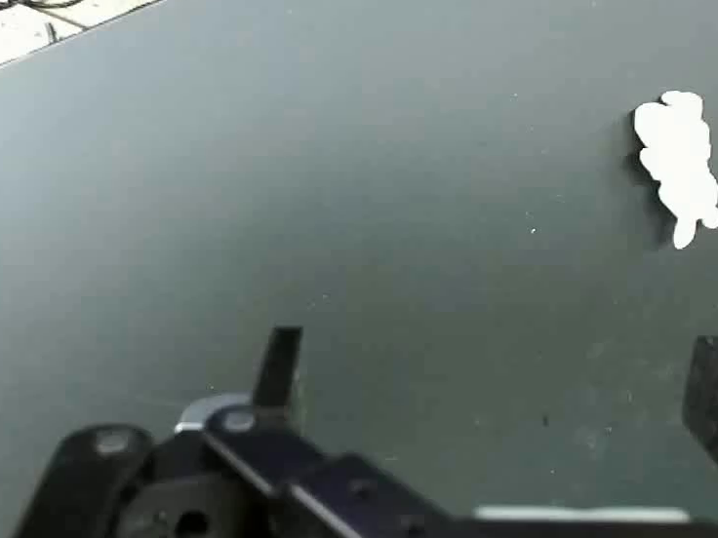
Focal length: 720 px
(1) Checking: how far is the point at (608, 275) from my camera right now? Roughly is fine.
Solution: 50cm
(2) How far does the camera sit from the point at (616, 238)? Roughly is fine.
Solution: 49cm
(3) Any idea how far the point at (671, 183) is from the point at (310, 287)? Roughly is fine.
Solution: 25cm
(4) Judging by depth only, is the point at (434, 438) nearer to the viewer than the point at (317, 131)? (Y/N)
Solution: N
